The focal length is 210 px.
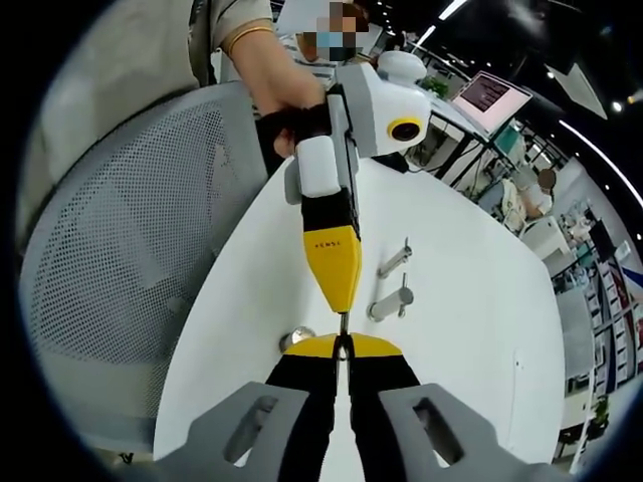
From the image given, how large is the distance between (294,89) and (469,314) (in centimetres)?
39.7

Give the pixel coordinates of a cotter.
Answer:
[342, 323]

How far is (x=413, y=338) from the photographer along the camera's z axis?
24.5 centimetres

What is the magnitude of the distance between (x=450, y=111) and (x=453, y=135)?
4.712 feet

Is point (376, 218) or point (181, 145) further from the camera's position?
point (376, 218)

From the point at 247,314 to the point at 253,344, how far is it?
0.03 metres

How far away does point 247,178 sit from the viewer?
277mm

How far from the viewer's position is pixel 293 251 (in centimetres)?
25.9

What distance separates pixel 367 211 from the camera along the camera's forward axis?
34.9cm

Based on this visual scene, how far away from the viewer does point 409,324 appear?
0.26 metres

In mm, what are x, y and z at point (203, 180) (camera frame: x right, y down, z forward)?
(-153, -71, 204)

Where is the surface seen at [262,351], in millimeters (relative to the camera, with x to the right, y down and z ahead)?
(-73, 109, 181)

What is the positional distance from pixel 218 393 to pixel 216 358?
0.04 meters

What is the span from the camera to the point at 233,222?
0.28 metres

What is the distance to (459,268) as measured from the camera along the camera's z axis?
358 mm

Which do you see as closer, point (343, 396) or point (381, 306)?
point (343, 396)

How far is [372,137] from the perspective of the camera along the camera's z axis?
0.485 feet

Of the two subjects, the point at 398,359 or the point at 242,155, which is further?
the point at 242,155
